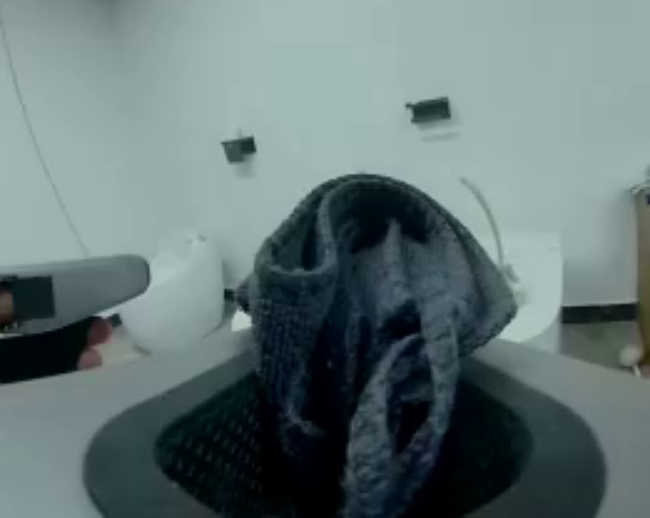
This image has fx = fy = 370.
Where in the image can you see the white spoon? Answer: not in the image
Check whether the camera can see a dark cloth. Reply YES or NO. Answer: YES
